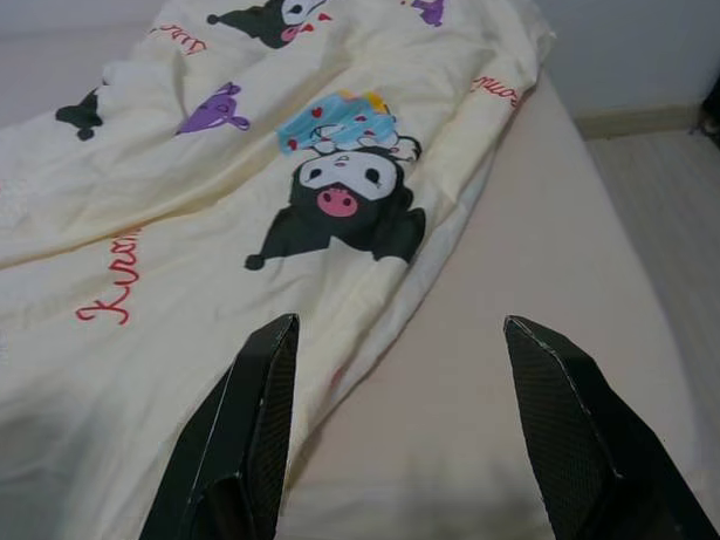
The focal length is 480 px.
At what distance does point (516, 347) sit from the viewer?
11.1 cm

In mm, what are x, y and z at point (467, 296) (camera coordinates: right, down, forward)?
(98, 25, 435)

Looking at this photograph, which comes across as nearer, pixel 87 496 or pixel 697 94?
pixel 87 496

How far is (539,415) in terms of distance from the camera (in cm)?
9.7

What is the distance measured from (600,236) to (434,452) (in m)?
0.275

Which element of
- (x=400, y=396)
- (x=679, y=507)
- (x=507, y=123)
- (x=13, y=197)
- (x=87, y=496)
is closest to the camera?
(x=679, y=507)

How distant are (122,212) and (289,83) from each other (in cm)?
25.3

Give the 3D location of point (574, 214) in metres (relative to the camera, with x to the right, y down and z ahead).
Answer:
(0.220, -0.056, 0.491)

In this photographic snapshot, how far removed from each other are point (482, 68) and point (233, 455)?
0.653 metres

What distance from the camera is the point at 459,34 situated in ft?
2.112

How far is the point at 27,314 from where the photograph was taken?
40.5cm

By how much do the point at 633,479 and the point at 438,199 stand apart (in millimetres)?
431

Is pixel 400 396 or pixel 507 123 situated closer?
pixel 400 396

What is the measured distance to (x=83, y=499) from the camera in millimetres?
313

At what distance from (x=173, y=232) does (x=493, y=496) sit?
0.351 metres

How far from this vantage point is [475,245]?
47.4 cm

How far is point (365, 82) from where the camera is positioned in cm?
60.7

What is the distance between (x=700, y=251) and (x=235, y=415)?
42.09 inches

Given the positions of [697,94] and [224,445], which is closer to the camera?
[224,445]

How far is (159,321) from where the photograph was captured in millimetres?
388

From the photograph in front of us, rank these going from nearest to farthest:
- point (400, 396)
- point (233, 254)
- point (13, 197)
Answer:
point (400, 396) → point (233, 254) → point (13, 197)

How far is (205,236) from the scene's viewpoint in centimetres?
45.1

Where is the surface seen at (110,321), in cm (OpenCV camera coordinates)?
(-20.1, 4.2, 39.4)
